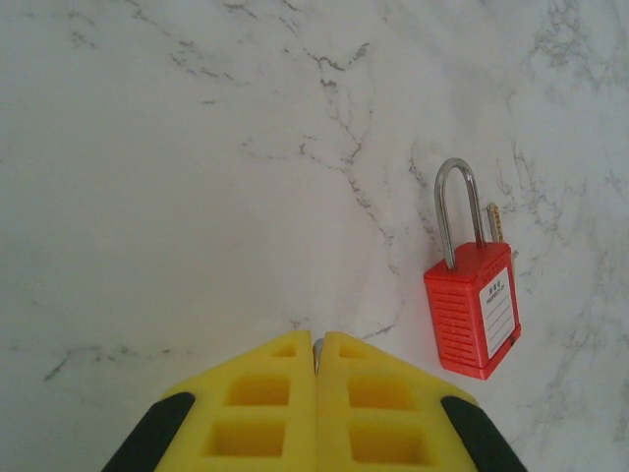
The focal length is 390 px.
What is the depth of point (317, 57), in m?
0.119
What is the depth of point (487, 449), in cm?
5.2
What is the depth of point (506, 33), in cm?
21.0
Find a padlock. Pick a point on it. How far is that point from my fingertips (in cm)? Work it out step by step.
Where the fingertips would meet: pixel (317, 354), depth: about 9.5 cm
Padlock: pixel (470, 285), depth: about 14.3 cm
Forward = object depth - fingertip depth = 14.3 - 9.5 = 4.8 cm
Right of the fingertips: about 5.8 cm
Down from the fingertips: about -1.1 cm
Distance = sqrt(forward^2 + right^2 + down^2) = sqrt(4.8^2 + 5.8^2 + (-1.1)^2) = 7.6 cm
